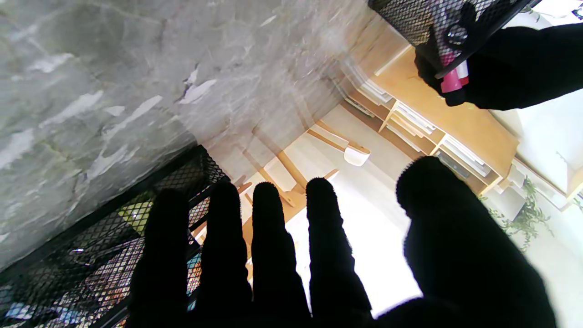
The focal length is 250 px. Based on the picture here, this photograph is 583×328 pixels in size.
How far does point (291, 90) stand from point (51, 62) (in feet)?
0.710

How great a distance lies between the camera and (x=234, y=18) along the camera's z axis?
128mm

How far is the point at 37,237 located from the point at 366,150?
51.2 centimetres

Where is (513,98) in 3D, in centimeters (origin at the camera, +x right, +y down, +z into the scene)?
(21.3, -6.4, 23.0)

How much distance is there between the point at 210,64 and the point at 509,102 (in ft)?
0.893

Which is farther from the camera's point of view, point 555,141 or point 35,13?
point 555,141

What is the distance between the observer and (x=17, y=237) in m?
0.138

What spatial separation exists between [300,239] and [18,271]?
1.222ft

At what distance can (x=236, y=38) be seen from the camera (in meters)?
0.140

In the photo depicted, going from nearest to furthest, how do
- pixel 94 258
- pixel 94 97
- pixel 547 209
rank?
pixel 94 97
pixel 94 258
pixel 547 209

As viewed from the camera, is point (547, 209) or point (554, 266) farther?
point (547, 209)

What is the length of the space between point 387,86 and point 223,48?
1.845ft

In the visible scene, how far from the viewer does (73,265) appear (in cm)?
18.1

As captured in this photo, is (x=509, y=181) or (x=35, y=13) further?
(x=509, y=181)

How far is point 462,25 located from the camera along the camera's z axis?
7.71 inches

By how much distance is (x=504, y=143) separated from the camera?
0.561 m

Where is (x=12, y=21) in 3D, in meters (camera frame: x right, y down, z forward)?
(-0.076, -0.040, 0.067)

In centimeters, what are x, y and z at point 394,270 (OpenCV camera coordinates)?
(19.2, 18.4, 43.7)

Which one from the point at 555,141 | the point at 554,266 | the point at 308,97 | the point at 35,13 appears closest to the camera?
the point at 35,13

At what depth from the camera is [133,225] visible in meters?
0.197

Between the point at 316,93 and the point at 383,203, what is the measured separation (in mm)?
261

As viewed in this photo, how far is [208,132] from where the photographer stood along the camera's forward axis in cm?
21.1

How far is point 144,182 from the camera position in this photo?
19.3 cm
